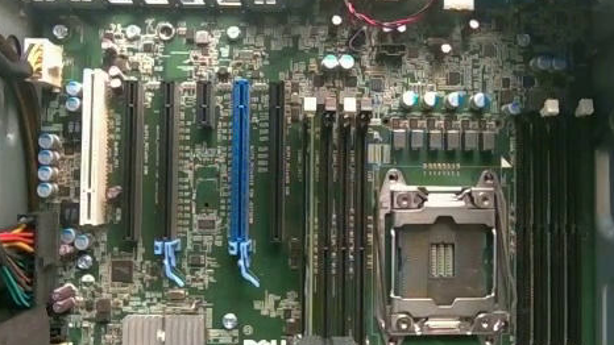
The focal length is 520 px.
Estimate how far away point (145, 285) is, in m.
0.298
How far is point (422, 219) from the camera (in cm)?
29.5
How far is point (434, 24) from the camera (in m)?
0.309
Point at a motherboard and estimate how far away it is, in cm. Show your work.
Location: (268, 182)
Opposite edges: (61, 220), (591, 211)
Apparent span = sqrt((591 - 61)^2 + (220 - 211)^2) = 530 px
Actual span: about 31.0 cm
Distance from the camera = focal length * actual span / apparent span = 520 * 31.0 / 530 = 30.4 cm
